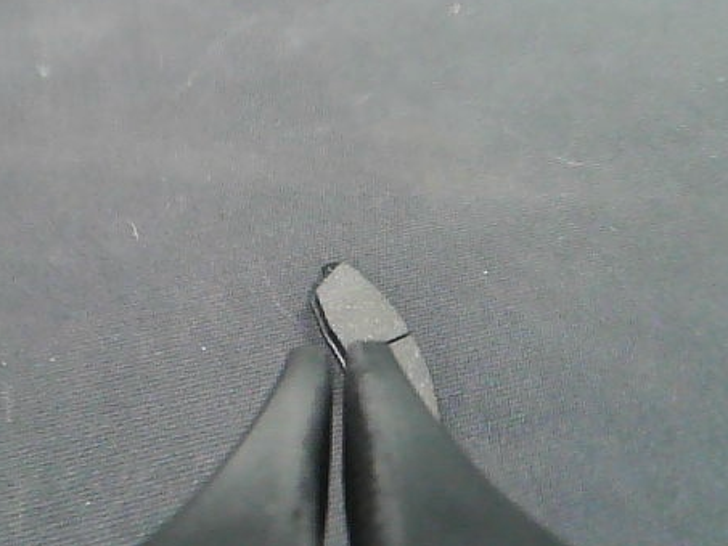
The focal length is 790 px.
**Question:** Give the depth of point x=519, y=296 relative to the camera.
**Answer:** The camera is 40.8cm from point x=519, y=296.

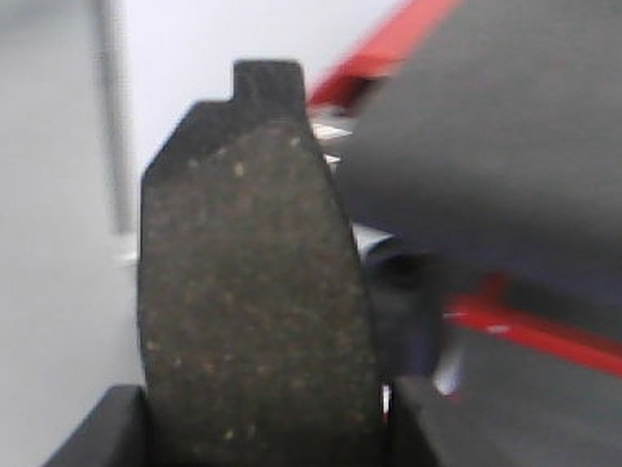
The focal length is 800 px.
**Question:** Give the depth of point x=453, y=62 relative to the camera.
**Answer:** The camera is 80.0cm from point x=453, y=62.

